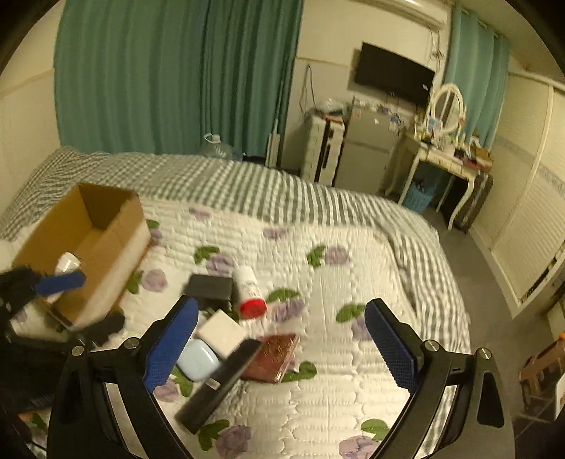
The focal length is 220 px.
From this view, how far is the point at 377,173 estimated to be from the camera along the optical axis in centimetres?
171.7

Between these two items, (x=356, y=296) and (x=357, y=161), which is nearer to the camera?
(x=356, y=296)

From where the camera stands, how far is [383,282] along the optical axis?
0.969 feet

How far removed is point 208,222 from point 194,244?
0.048 metres

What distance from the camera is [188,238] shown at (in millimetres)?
352

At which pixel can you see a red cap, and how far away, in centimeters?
(253, 309), 28.5 centimeters

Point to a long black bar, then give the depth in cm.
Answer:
[221, 381], 20.8 cm

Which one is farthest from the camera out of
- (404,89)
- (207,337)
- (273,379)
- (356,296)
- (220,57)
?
(220,57)

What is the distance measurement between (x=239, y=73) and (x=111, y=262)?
215.8cm

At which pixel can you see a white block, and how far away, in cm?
(221, 332), 25.6 cm

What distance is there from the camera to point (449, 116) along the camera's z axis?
1378mm

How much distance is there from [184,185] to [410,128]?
6.640 ft

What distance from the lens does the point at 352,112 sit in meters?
1.412

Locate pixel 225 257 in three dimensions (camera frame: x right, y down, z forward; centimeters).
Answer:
(-9.5, 3.5, 35.8)

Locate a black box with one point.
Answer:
(208, 287)

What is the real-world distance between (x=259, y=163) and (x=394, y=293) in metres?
2.211

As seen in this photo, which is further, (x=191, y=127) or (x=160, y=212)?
(x=191, y=127)

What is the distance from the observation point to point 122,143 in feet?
3.461

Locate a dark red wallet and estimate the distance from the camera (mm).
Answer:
[274,357], 226 mm

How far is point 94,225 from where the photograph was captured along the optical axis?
1.124ft

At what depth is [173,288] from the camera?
0.303 m

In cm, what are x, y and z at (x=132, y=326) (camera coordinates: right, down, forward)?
(-21.1, 12.7, 23.5)
